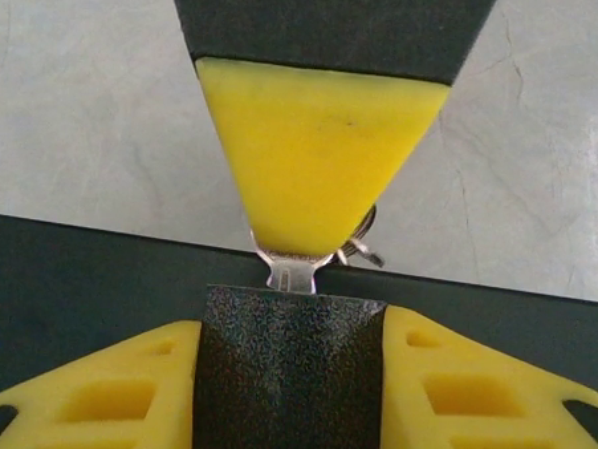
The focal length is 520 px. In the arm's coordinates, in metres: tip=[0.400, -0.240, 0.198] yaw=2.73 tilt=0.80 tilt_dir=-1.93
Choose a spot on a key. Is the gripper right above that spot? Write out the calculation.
Key: at (293, 270)
Where the gripper would land: (287, 347)
Error right in the image ≈ 0.001 m
Error up in the image ≈ 0.013 m
Image right, in the arm's axes = (cos(yaw), sin(yaw)) = (cos(2.73), sin(2.73)) = (-0.916, 0.400)
Image up, in the arm's axes = (-sin(yaw), cos(yaw)) = (-0.400, -0.916)
Move = error right · image right + error up · image up = 0.001 · (-0.916, 0.400) + 0.013 · (-0.400, -0.916) = (-0.006, -0.012) m
Target = tip + move = (0.400, -0.240) + (-0.006, -0.012) = (0.394, -0.252) m
Distance to move = √((-0.006)² + (-0.012)²) = 0.013 m
Lined up (within 0.02 m)? 0.013 < 0.02, so yes
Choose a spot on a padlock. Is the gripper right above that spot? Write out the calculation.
Padlock: at (288, 400)
Where the gripper would land: (287, 347)
Error right in the image ≈ 0.000 m
Error up in the image ≈ -0.008 m
Image right, in the arm's axes = (cos(yaw), sin(yaw)) = (cos(2.73), sin(2.73)) = (-0.916, 0.400)
Image up, in the arm's axes = (-sin(yaw), cos(yaw)) = (-0.400, -0.916)
Move = error right · image right + error up · image up = 0.000 · (-0.916, 0.400) + (-0.008) · (-0.400, -0.916) = (0.003, 0.007) m
Target = tip + move = (0.400, -0.240) + (0.003, 0.007) = (0.403, -0.233) m
Distance to move = √(0.003² + 0.007²) = 0.008 m
Lined up (within 0.02 m)? 0.008 < 0.02, so yes
